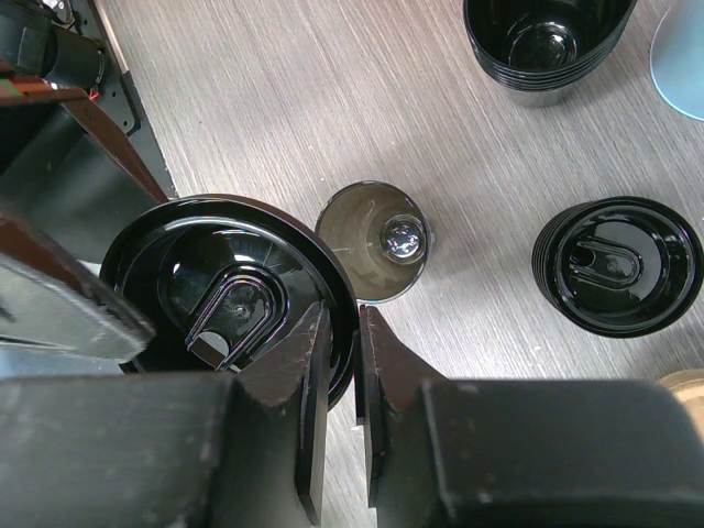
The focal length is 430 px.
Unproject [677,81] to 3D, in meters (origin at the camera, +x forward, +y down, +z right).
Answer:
(0.289, -0.123, 0.219)

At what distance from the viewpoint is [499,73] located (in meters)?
0.258

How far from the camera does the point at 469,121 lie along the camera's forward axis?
1.213 feet

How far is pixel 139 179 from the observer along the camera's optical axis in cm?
16.2

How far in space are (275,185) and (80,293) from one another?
34.1 cm

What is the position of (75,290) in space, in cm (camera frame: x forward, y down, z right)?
(11.8, 0.8, -7.7)

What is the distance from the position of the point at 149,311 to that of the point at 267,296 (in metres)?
0.042

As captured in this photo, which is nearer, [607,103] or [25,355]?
[607,103]

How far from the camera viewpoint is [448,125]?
0.376m

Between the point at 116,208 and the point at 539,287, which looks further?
the point at 539,287

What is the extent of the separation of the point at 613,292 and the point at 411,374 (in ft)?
0.845

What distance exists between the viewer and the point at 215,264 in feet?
0.503

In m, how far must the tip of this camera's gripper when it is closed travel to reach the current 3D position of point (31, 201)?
0.131

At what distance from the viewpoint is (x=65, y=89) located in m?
0.159

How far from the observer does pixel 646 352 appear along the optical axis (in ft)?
1.092

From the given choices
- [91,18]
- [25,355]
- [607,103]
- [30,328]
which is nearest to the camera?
[30,328]

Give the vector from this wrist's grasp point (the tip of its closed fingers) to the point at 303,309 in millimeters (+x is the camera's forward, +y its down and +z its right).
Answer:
(7, -1, -16)

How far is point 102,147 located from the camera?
15.7 centimetres

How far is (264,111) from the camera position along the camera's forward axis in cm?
44.6

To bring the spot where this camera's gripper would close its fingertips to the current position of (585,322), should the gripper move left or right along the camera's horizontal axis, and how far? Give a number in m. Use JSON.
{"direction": "right", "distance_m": 0.153}

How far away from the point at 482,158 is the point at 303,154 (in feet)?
0.572

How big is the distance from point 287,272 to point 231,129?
36.1 cm

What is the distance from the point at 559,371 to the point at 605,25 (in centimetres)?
25.5

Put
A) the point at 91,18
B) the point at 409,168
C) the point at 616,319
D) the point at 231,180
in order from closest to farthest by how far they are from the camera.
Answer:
the point at 616,319, the point at 409,168, the point at 231,180, the point at 91,18

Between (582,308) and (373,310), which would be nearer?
(373,310)

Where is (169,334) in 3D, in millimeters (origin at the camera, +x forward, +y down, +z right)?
(157, 26, -67)

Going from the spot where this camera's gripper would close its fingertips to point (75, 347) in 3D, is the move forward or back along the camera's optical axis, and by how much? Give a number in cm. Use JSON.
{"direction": "back", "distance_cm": 2.3}
